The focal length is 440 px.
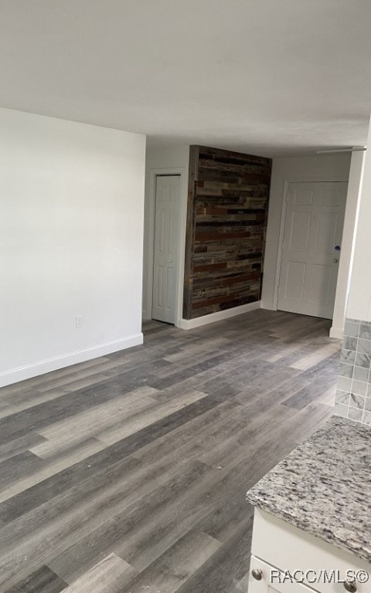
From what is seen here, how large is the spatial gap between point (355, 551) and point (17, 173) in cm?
353

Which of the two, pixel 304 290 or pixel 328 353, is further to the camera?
pixel 304 290

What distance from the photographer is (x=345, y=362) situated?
5.44 ft

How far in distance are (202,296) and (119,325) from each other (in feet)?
4.75

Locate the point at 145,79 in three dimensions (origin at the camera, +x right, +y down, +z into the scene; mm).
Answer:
(-227, -1237, 2506)

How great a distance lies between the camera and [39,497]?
95.3 inches

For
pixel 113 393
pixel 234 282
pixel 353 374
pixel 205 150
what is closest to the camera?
pixel 353 374

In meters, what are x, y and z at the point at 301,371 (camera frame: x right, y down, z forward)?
(1.19, 0.77, 4.48)

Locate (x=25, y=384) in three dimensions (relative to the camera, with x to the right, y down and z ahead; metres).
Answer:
(-1.40, 0.78, 3.86)

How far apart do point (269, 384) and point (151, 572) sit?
2.40 meters

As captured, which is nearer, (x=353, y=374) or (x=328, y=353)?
(x=353, y=374)

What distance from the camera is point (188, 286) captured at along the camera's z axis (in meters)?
5.66

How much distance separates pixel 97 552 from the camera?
205cm

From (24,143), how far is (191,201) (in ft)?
7.60

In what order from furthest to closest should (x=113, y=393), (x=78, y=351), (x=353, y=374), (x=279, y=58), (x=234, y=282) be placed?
(x=234, y=282) > (x=78, y=351) > (x=113, y=393) > (x=279, y=58) > (x=353, y=374)

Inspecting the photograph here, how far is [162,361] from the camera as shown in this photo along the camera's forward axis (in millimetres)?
4562

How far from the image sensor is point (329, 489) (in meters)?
1.25

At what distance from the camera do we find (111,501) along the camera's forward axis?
95.0 inches

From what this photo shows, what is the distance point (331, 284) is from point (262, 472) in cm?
432

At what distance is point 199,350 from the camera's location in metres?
4.94

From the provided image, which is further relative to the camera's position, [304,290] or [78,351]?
[304,290]

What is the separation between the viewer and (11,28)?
1.84m

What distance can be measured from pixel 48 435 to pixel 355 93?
9.81 ft
